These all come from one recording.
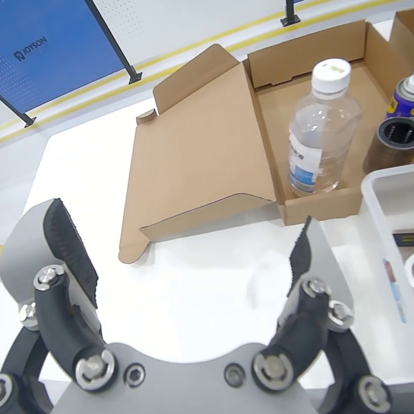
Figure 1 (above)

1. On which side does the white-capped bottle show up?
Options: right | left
right
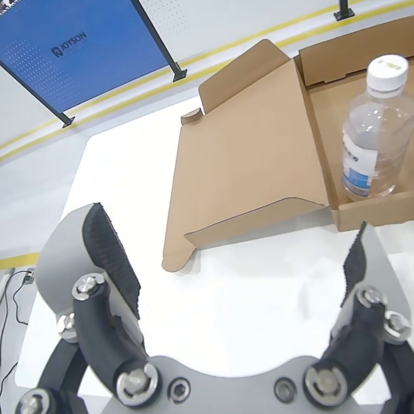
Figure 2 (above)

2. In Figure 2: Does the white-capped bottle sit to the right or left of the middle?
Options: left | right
right
